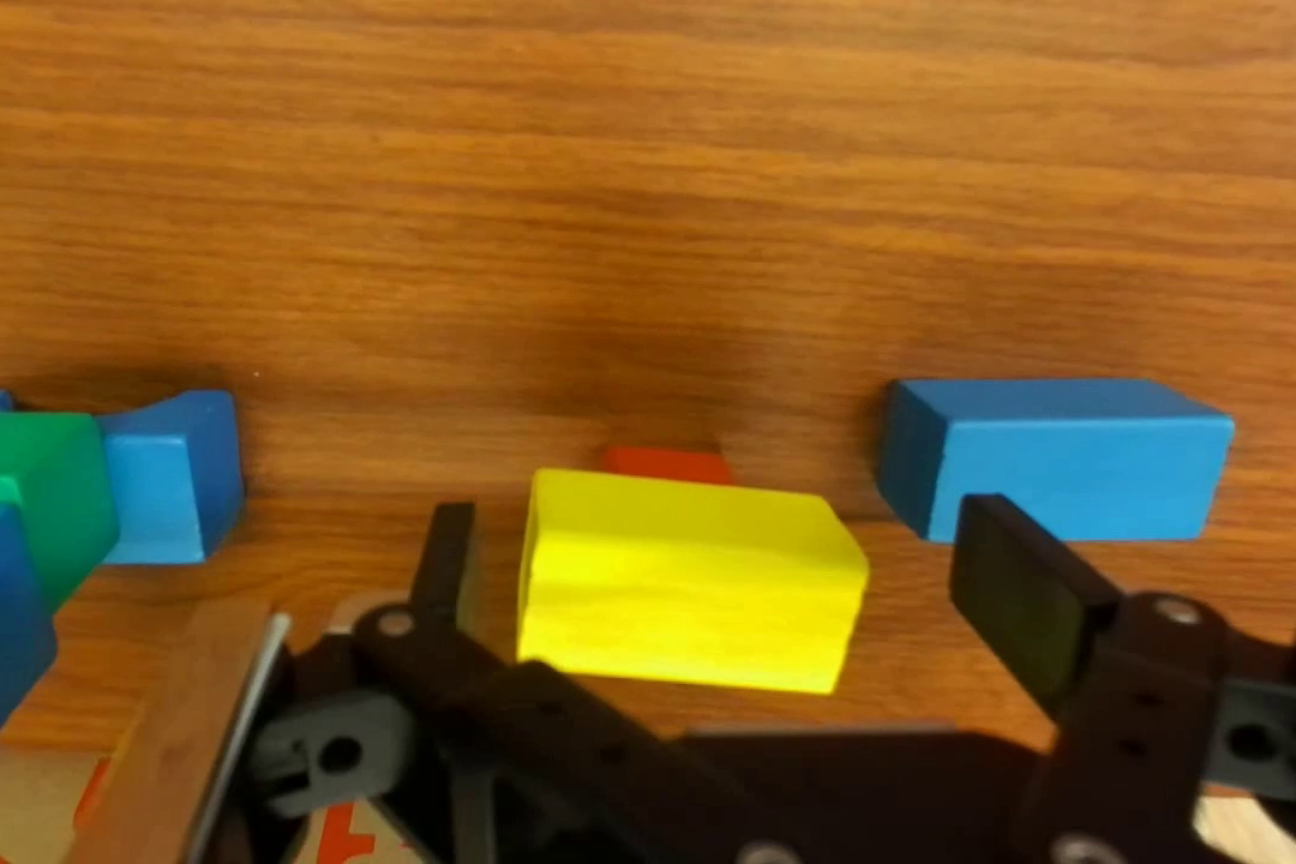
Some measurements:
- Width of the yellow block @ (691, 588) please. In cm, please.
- ~3.8 centimetres
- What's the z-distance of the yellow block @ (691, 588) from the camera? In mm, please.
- ~155 millimetres
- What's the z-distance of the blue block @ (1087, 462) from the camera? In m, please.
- ~0.177 metres
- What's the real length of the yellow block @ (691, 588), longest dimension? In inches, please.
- ~2.4 inches
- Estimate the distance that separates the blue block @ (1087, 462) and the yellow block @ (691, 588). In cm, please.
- ~8.8 centimetres
